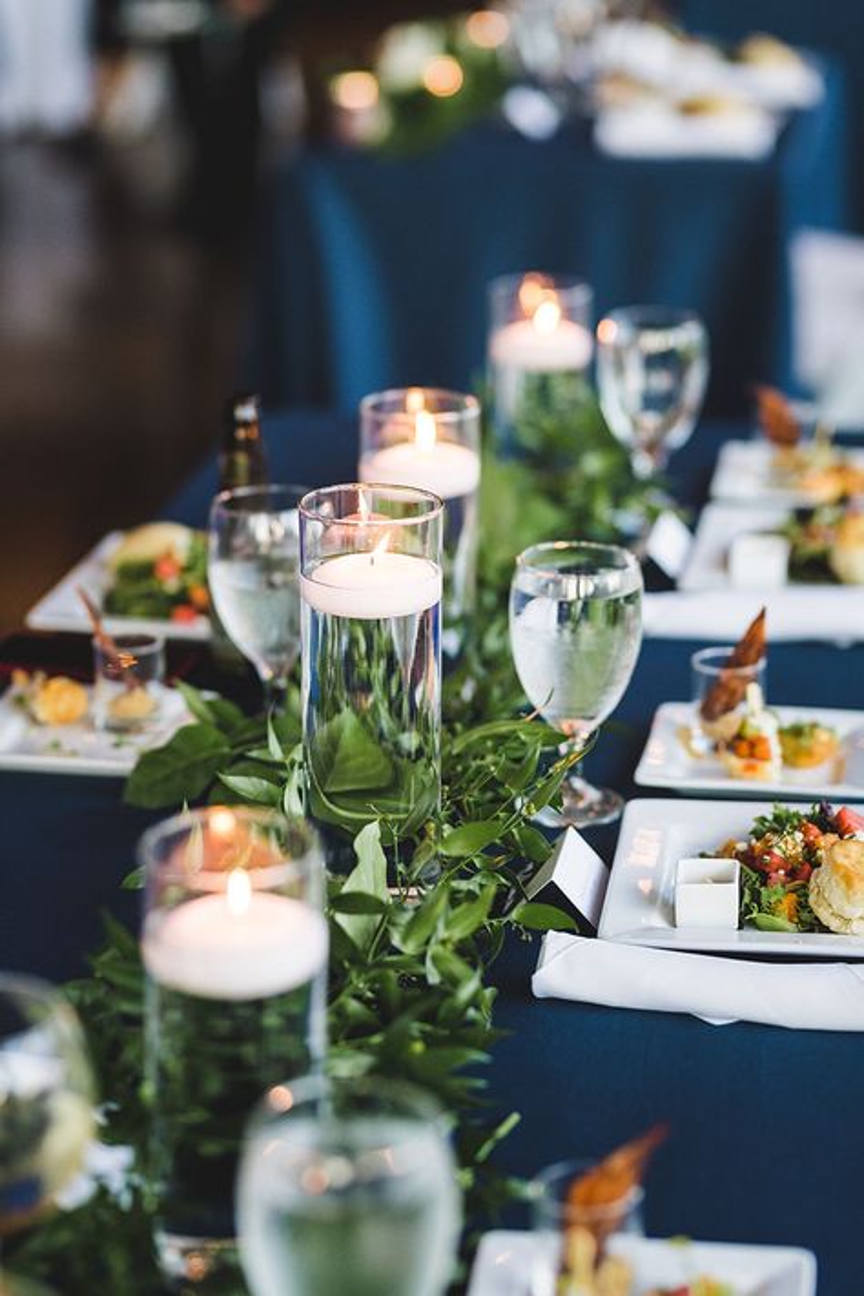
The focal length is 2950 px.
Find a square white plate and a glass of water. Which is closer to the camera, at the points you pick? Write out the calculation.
Square white plate: at (95, 586), depth ≈ 218.7 cm
Glass of water: at (576, 649), depth ≈ 172.0 cm
Depths: 172.0 < 218.7
Closer to the camera: glass of water
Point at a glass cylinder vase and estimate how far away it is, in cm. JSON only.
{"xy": [370, 657], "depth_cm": 165.5}
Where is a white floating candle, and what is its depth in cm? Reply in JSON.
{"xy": [236, 943], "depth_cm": 134.8}
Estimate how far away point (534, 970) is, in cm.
160.9
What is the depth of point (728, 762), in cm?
185.1
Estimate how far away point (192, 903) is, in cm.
136.2
